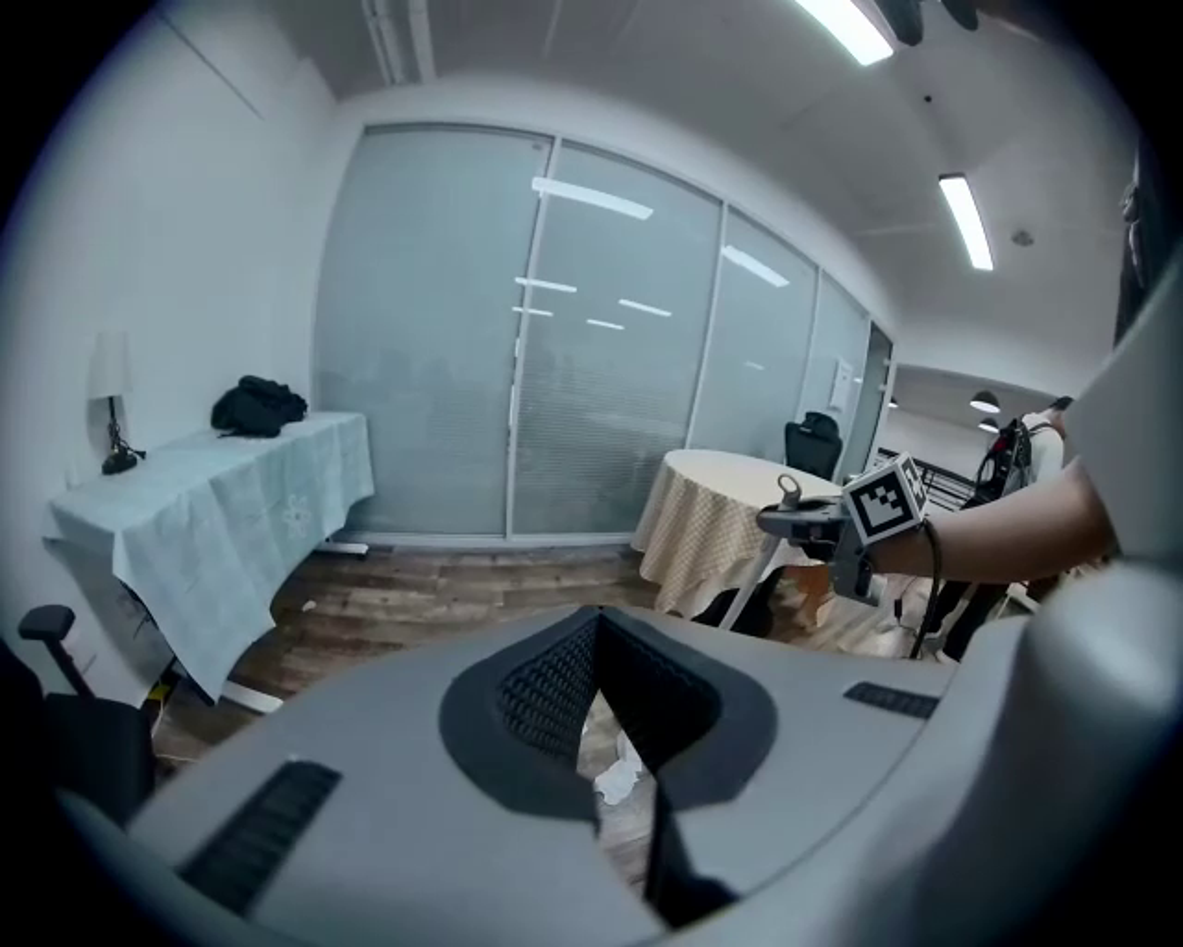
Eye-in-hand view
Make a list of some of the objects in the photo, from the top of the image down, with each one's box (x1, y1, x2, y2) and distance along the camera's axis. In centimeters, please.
black office chair: [784, 411, 843, 479], 160.2 cm
beige checkered tablecloth: [632, 449, 841, 618], 91.8 cm

